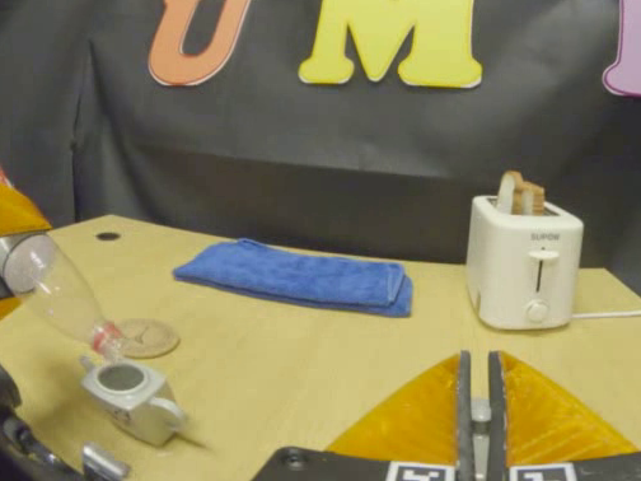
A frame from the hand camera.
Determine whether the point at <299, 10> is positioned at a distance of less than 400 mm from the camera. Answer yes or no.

no

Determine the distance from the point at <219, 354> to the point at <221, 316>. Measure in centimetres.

9.9 cm

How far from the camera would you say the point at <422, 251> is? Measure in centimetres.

72.0 cm

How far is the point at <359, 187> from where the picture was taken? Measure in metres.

0.718 m

